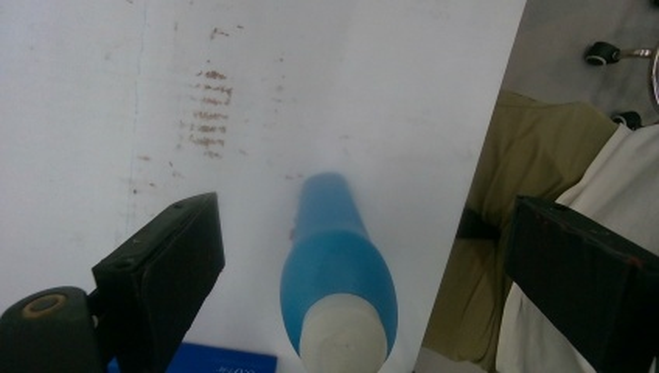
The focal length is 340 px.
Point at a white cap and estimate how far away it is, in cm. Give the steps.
Pixel: (344, 338)
Edge pixels: (302, 333), (384, 333)
Size in the image = 384 − 302 = 82 px
Physical size ≈ 3.0 cm
Depth = focal length × physical size ÷ size in the image = 340 × 3.0 ÷ 82 = 12.4 cm
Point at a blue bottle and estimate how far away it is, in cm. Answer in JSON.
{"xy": [339, 306], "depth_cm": 12.5}
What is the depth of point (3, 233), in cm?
30.0
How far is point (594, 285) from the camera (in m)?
0.07
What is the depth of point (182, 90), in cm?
28.1
